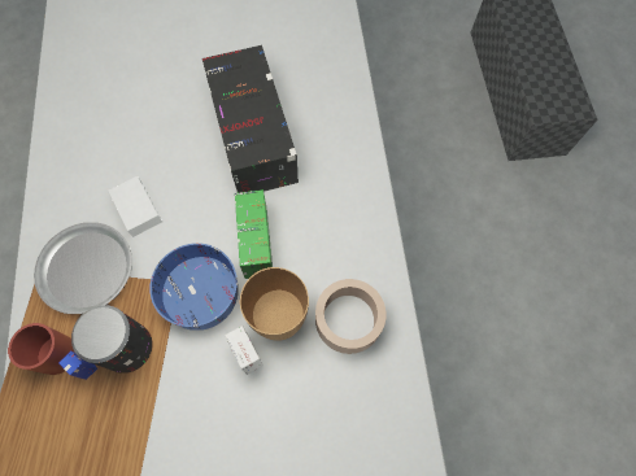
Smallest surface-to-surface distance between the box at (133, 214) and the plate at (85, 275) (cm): 1.0cm
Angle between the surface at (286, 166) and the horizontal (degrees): 90 deg
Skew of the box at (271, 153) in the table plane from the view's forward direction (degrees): 18 deg
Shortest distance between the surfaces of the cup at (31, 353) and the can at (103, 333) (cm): 3.6cm
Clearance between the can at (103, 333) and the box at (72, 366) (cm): 1.3cm
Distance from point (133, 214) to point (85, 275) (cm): 11.8cm
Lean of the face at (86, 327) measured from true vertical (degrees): 90 deg
